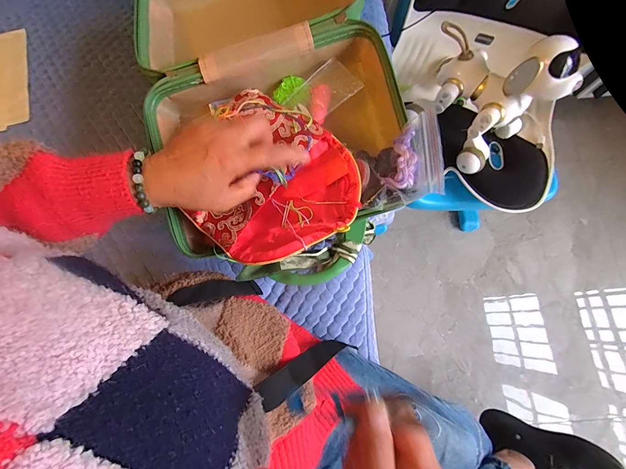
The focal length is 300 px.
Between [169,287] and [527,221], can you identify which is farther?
[527,221]

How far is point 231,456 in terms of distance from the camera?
20.0 centimetres

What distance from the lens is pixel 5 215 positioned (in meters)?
0.261

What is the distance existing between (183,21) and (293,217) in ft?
1.521

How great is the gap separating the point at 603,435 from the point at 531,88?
0.970 metres

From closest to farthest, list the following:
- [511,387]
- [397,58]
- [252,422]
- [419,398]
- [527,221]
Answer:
[252,422] < [419,398] < [397,58] < [511,387] < [527,221]

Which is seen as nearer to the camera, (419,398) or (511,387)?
(419,398)

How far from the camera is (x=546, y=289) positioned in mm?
941

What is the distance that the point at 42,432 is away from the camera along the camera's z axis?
132mm

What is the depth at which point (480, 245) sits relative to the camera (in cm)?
97.6

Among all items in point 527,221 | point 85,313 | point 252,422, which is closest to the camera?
point 85,313

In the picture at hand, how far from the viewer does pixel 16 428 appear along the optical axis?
0.126 m

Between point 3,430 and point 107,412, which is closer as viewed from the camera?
point 3,430

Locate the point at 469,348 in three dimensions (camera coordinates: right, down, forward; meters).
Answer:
(0.472, 0.342, 0.888)

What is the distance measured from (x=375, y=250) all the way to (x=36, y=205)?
2.733 feet

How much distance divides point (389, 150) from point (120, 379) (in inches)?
13.14

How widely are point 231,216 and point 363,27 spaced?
0.285 meters

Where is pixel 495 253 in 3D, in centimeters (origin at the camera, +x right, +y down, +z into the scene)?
(60.0, 6.2, 97.0)

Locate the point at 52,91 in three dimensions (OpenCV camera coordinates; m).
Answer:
(-0.558, -0.306, 0.633)

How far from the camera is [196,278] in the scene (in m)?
0.408

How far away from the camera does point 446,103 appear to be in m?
0.574

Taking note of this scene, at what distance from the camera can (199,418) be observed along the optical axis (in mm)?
187

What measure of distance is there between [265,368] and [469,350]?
0.765 metres
